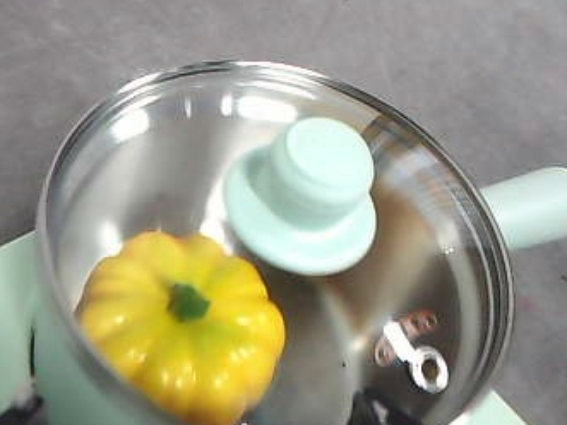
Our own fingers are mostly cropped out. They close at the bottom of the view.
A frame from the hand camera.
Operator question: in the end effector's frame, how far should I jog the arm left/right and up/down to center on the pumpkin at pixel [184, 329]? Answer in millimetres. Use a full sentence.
Aligning the claw with the pumpkin at pixel [184, 329] in the tool frame takes 7 millimetres left and 59 millimetres down.
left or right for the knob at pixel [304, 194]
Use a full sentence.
Measured against the claw, the knob at pixel [304, 194] lies right.
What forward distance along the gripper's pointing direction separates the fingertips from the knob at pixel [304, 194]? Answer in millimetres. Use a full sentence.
In the pointing direction, the distance still to close between the jaws and the knob at pixel [304, 194] is 109 millimetres.
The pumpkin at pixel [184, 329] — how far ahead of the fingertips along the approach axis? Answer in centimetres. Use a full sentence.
The remaining forward travel before the fingers are even with the pumpkin at pixel [184, 329] is 14.1 centimetres.
